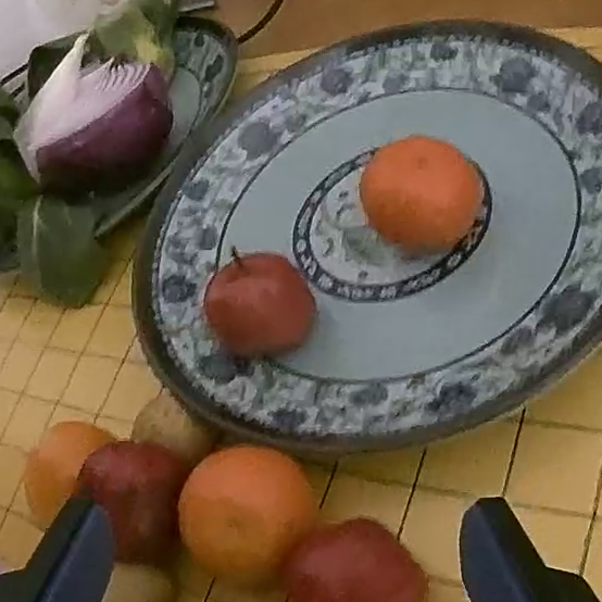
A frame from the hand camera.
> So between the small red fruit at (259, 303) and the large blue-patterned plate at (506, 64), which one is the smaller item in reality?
small red fruit
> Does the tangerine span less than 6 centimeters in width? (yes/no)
yes
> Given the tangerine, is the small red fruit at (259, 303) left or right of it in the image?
left
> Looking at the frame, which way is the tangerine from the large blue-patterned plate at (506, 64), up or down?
down
